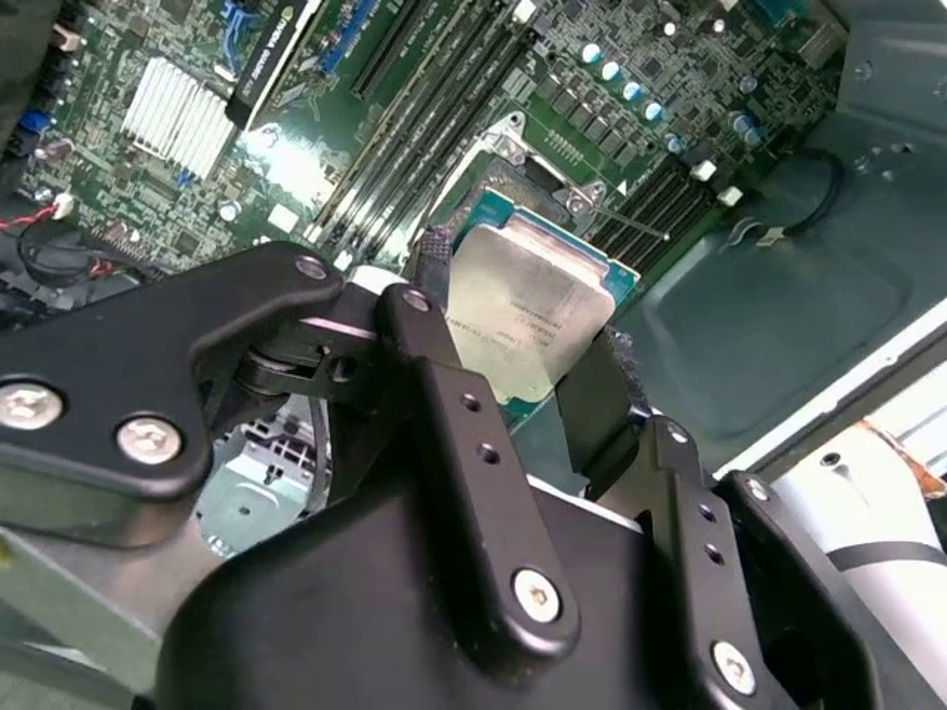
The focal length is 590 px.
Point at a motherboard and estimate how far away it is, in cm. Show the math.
Position in the image: (557, 126)
Edges: (43, 136), (802, 136)
Size in pixels = 802 - 43 = 759 px
Actual size ≈ 38.1 cm
Depth = focal length * actual size / size in pixels = 590 * 38.1 / 759 = 29.6 cm
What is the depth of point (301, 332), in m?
0.099
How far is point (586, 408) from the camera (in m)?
0.142
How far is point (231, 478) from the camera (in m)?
0.304
